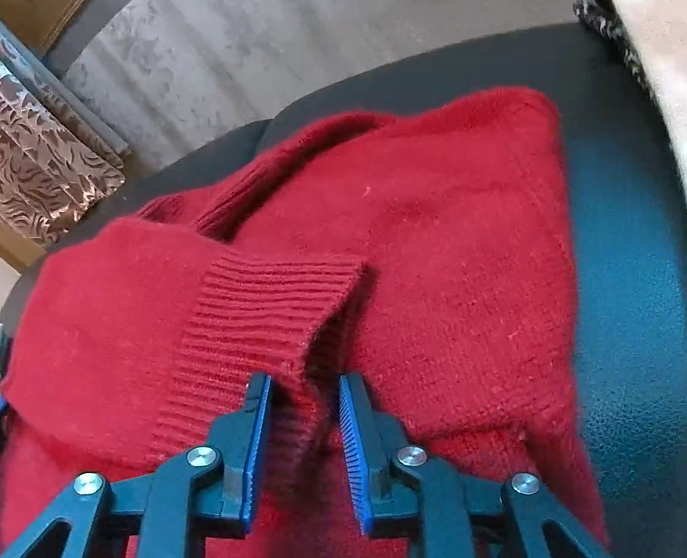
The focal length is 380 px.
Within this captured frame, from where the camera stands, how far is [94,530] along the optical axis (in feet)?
0.157

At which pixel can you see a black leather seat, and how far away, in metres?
(623,224), 0.125 metres

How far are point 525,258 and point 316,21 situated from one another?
49.4 centimetres

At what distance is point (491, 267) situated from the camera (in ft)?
0.384

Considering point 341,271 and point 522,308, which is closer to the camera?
point 522,308

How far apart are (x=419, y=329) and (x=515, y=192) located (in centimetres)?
6.4

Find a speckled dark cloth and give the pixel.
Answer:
(609, 22)

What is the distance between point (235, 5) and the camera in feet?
1.397

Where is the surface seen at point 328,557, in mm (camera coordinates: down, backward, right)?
(82, -89, -2)

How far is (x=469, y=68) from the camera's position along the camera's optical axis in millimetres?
251

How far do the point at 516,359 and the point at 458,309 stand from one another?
0.026 m

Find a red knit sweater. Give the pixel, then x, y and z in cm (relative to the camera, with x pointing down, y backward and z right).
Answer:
[458, 255], at (-0.8, -12.6, 4.0)

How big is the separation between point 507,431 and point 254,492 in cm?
6.7

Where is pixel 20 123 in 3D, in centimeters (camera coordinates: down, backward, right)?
(-28.3, -43.7, -55.9)

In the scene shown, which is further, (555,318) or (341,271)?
(341,271)

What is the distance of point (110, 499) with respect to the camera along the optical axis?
5.9cm

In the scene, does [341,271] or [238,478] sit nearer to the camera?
[238,478]

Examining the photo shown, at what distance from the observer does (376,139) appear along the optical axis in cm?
19.1

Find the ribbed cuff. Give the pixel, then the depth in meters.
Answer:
[267,308], 0.130 meters

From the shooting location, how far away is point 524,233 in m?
0.118

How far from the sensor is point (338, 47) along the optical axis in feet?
1.562
